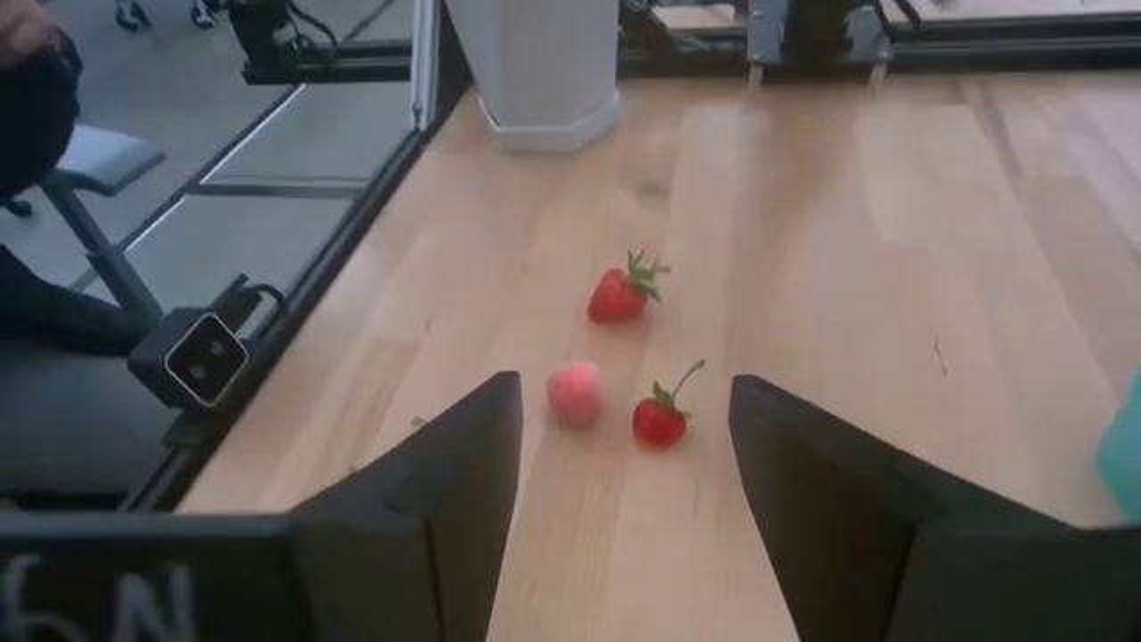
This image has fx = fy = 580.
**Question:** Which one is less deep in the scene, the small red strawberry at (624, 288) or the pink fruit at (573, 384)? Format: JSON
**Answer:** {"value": "pink fruit"}

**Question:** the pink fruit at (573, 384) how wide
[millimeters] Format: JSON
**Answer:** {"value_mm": 28}

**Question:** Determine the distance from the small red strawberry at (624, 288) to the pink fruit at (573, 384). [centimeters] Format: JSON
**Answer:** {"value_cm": 8}

